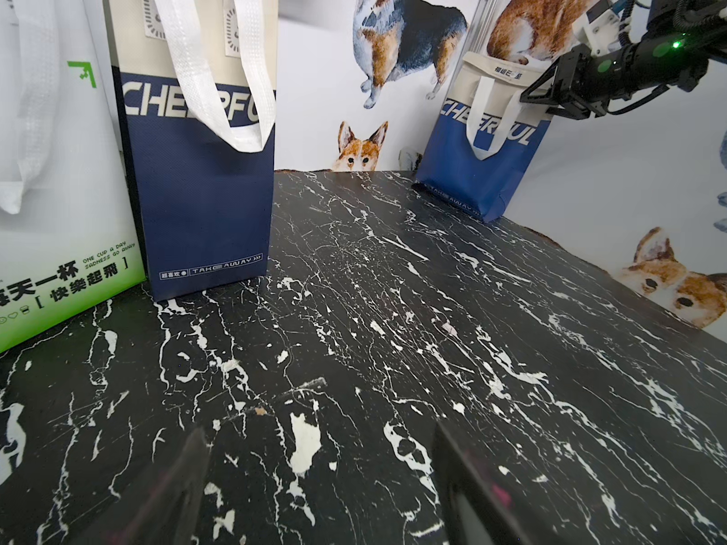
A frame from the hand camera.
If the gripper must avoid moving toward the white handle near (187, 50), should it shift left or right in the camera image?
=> right
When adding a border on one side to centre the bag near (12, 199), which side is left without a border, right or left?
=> right
